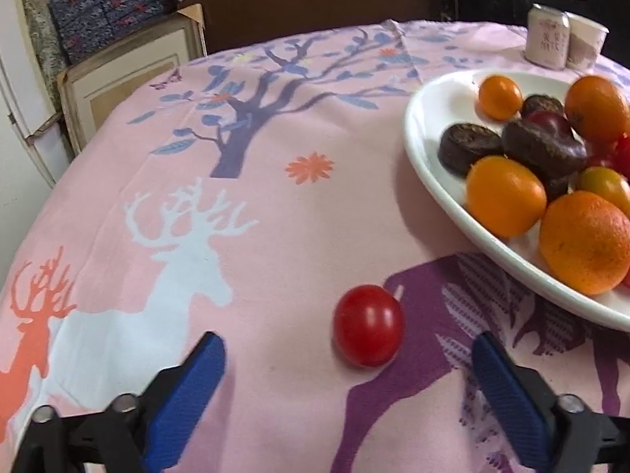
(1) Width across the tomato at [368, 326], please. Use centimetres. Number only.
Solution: 2.7
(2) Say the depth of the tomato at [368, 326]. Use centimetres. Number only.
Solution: 11.5
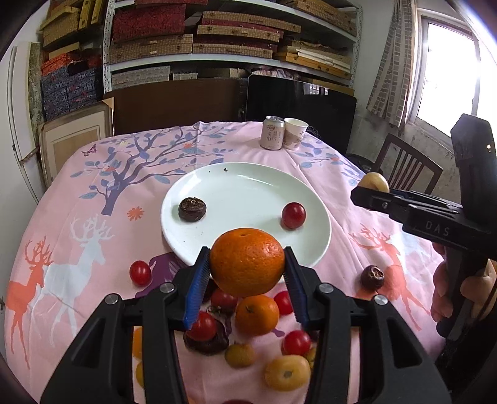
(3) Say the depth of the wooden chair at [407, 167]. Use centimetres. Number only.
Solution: 67.5
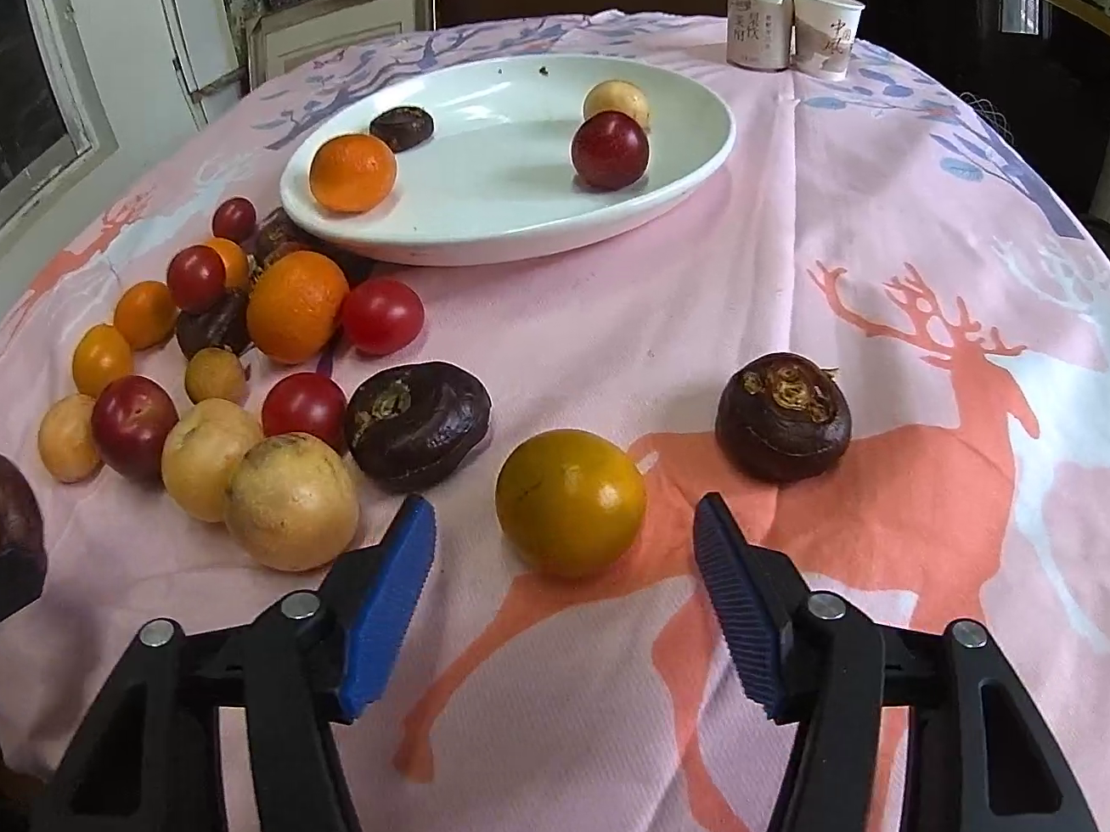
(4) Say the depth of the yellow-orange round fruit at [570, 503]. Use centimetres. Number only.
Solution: 11.7
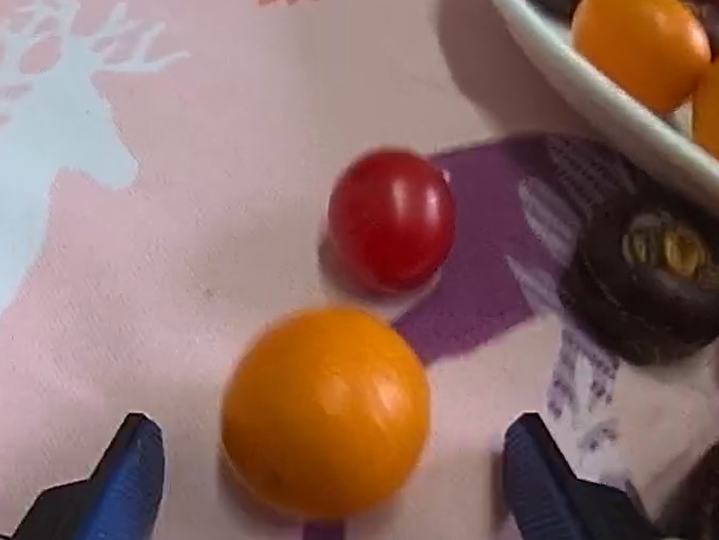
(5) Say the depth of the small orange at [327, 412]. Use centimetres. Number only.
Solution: 9.7
